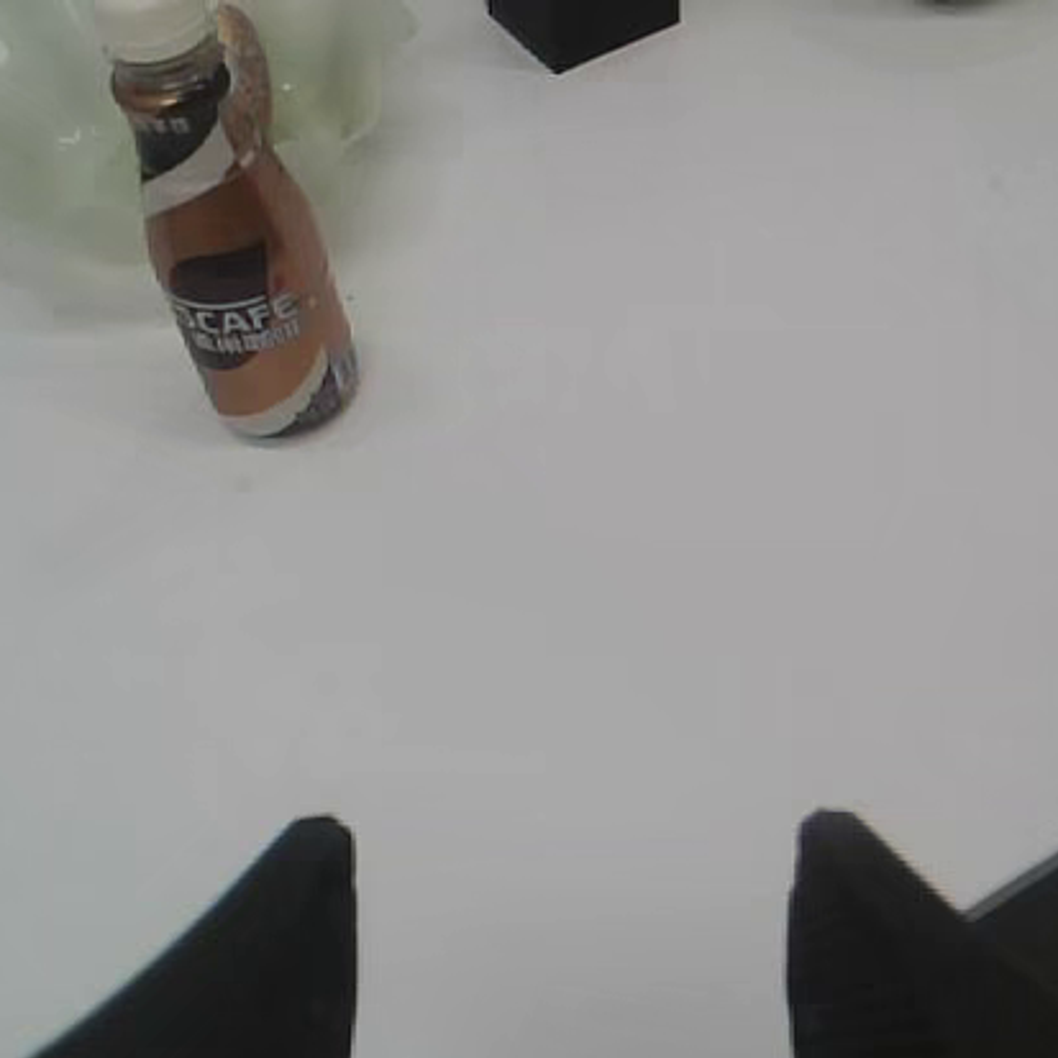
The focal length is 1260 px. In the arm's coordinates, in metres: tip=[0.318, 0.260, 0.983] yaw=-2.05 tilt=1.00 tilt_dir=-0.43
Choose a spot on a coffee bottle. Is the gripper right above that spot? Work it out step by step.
Coffee bottle: at (239, 242)
Going straight down, the gripper lands: below the picture
Offset right in the picture: about -0.117 m
Offset up in the picture: about 0.281 m
Picture right, in the arm's axes = (cos(yaw), sin(yaw)) = (cos(-2.05), sin(-2.05)) = (-0.461, -0.887)
Picture up, in the arm's axes = (-sin(yaw), cos(yaw)) = (0.887, -0.461)
Move = offset right * picture right + offset up * picture up = -0.117 * (-0.461, -0.887) + 0.281 * (0.887, -0.461) = (0.303, -0.026) m
New position = tip + move = (0.318, 0.260) + (0.303, -0.026) = (0.621, 0.234) m
Length of the move = sqrt(0.303^2 + (-0.026)^2) = 0.304 m
Lined up (within 0.02 m)? 0.304 >= 0.02, so no
